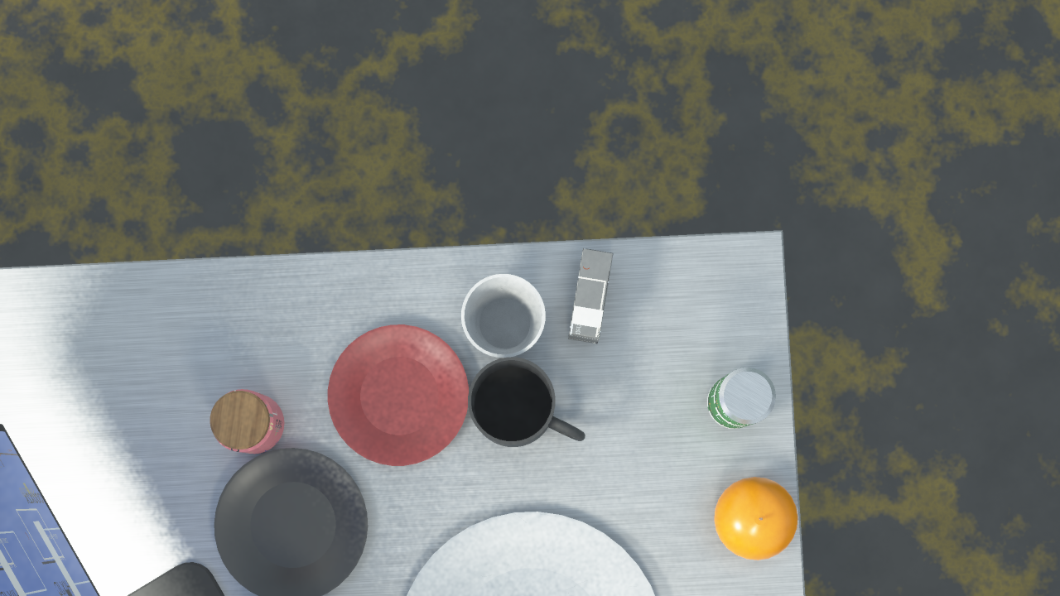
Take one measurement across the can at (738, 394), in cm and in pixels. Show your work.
Actual span ≈ 5.1 cm
Edge pixels: (728, 373), (753, 423)
Span in the image = √((753 − 728)² + (423 − 373)²) = 56 px
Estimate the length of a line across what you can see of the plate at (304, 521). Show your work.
Actual span ≈ 15.0 cm
Edge pixels: (214, 521), (367, 521)
Span in the image = 367 − 214 = 153 px
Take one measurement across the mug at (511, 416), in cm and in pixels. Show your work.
Actual span ≈ 8.3 cm
Edge pixels: (483, 435), (553, 390)
Span in the image = √((553 − 483)² + (435 − 390)²) = 83 px
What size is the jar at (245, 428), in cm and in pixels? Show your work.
Actual span ≈ 5.9 cm
Edge pixels: (241, 452), (253, 390)
Span in the image = √((253 − 241)² + (452 − 390)²) = 63 px
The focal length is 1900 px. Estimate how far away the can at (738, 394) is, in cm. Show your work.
Depth = focal length × actual span ÷ span in the image = 1900 × 5.1 ÷ 56 = 173.0 cm
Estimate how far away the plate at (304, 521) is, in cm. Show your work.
Depth = focal length × actual span ÷ span in the image = 1900 × 15.0 ÷ 153 = 186.3 cm
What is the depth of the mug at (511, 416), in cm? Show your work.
Depth = focal length × actual span ÷ span in the image = 1900 × 8.3 ÷ 83 = 190.0 cm
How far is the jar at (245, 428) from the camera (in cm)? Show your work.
Depth = focal length × actual span ÷ span in the image = 1900 × 5.9 ÷ 63 = 177.9 cm
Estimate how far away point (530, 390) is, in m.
1.900
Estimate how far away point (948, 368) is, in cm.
251.6
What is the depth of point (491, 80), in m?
2.559
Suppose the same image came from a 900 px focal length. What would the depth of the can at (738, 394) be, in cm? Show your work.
Depth = focal length × actual span ÷ span in the image = 900 × 5.1 ÷ 56 = 82.0 cm
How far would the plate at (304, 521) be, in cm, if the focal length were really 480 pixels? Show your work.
Depth = focal length × actual span ÷ span in the image = 480 × 15.0 ÷ 153 = 47.1 cm
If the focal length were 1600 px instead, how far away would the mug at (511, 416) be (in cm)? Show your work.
Depth = focal length × actual span ÷ span in the image = 1600 × 8.3 ÷ 83 = 160.0 cm
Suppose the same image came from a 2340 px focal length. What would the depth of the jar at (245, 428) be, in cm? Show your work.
Depth = focal length × actual span ÷ span in the image = 2340 × 5.9 ÷ 63 = 219.1 cm
